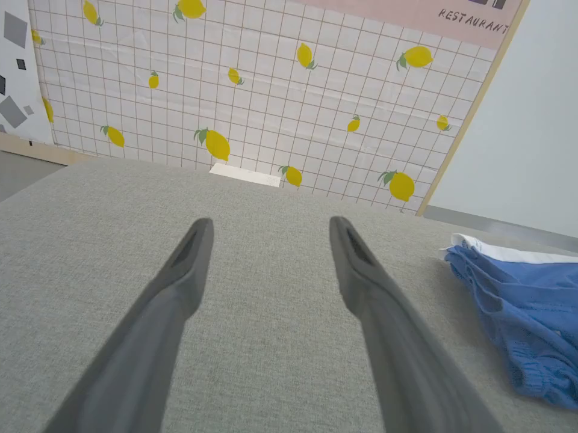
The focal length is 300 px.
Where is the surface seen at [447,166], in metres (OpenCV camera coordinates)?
(0.460, -0.149, 0.893)

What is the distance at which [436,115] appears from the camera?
820 mm

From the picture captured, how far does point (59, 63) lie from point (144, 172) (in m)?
0.73

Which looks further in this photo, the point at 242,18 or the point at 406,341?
the point at 242,18

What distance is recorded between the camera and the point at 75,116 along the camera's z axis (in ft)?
2.84

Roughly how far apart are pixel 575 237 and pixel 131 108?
1676 millimetres

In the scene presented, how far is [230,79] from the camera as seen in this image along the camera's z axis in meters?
0.79

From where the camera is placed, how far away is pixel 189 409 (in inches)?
6.64

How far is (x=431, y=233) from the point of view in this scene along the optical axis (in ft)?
1.34

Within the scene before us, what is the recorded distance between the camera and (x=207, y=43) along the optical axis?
0.74 m

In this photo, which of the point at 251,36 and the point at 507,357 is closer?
the point at 507,357

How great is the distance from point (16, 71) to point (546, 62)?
159.2cm

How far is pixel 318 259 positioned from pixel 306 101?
632 mm

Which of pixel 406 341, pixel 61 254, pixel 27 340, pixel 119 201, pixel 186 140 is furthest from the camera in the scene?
pixel 186 140

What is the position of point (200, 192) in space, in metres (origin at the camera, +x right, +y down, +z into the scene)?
(-0.114, -0.032, 0.368)

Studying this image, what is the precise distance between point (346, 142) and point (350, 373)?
0.75 meters

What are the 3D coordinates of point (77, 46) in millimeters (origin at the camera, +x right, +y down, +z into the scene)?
(-603, -488, 747)

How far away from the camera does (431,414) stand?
5.5 cm

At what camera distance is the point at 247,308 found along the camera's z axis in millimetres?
232

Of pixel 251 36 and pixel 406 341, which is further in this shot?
pixel 251 36

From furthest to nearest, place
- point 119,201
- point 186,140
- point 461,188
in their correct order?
point 461,188 > point 186,140 > point 119,201

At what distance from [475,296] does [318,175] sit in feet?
2.30

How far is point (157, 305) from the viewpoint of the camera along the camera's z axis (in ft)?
0.24
